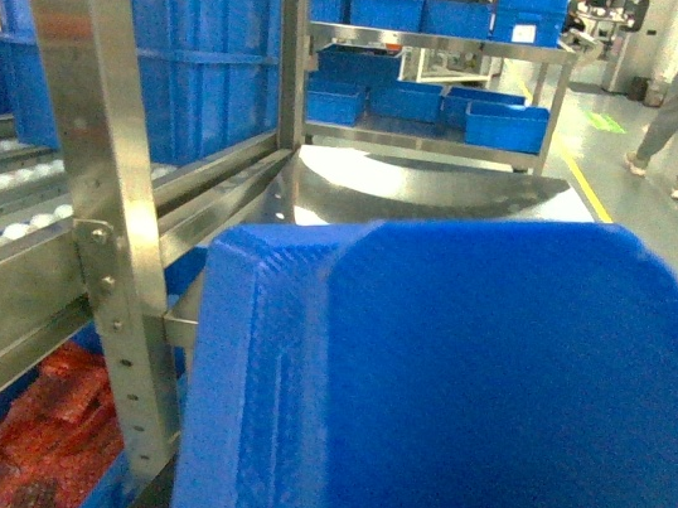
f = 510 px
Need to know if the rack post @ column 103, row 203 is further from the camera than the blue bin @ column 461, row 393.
Yes
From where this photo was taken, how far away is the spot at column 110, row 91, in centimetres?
About 39.0 cm
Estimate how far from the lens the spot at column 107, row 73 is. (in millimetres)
About 385 mm
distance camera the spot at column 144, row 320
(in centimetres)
About 49.7 cm
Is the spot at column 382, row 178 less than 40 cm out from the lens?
No
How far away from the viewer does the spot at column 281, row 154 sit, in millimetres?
About 1004 mm
